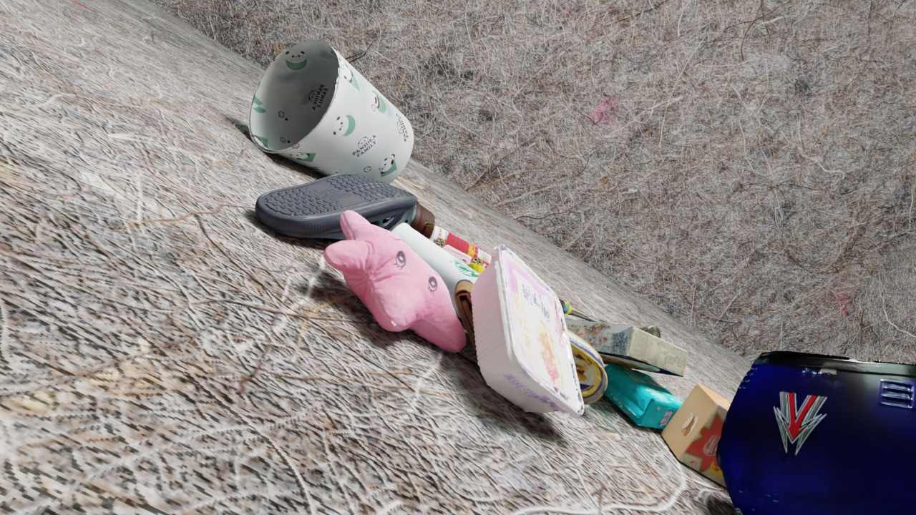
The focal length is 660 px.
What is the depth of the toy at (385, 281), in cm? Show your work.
Edges: (340, 220), (465, 344)
Real size ≈ 19.1 cm
Size in the image = √((465 − 340)² + (344 − 220)²) = 176 px
Distance from the camera = focal length × real size ÷ size in the image = 660 × 19.1 ÷ 176 = 71.6 cm
